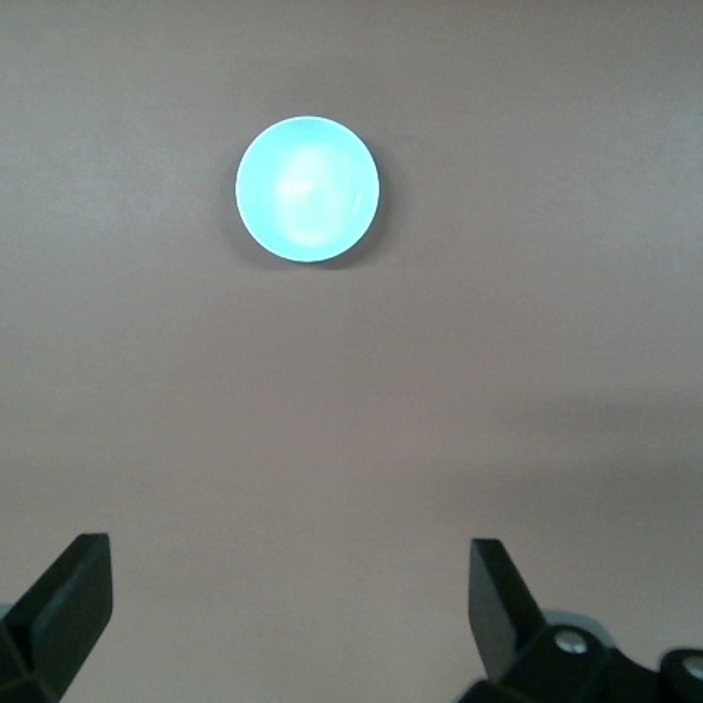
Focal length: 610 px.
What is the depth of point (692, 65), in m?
0.52
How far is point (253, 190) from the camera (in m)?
0.53
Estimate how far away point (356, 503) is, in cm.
58.1
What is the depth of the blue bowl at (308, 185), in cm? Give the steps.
Actual span: about 12.1 cm
Opposite edges: (256, 138), (358, 239)
Span in pixels = sqrt((358 - 256)^2 + (239 - 138)^2) = 144 px
Depth = focal length * actual span / span in pixels = 610 * 12.1 / 144 = 51.3 cm
